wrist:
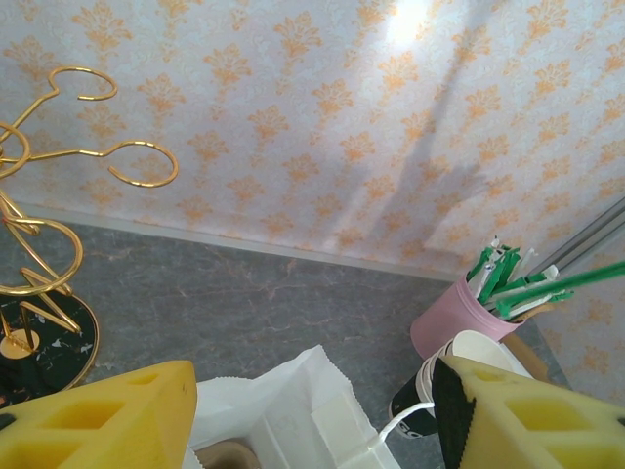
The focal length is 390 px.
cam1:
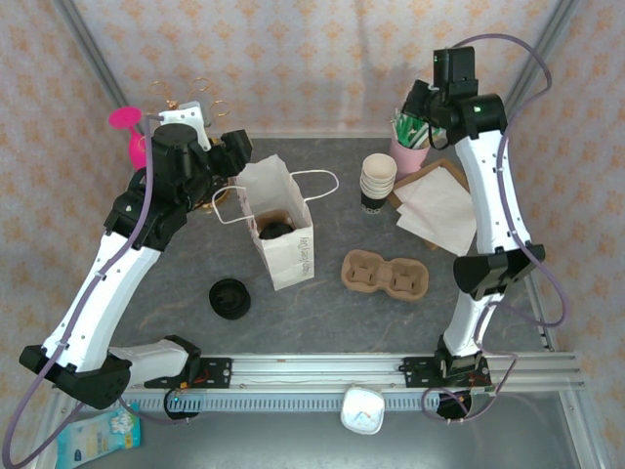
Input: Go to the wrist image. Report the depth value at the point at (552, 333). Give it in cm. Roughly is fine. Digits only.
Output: 85
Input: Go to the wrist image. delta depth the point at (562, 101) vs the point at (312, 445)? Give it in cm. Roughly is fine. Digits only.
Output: 25
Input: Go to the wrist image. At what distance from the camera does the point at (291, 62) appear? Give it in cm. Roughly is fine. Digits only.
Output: 48
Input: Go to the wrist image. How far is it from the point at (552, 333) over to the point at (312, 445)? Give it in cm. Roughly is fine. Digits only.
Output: 77
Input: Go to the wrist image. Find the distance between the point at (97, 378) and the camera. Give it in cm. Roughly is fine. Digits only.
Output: 45
